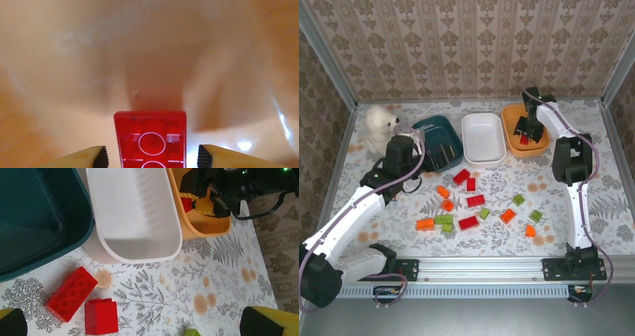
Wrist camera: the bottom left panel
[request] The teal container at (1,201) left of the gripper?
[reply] Yes
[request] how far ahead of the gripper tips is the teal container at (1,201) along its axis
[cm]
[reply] Around 19.5cm to go.
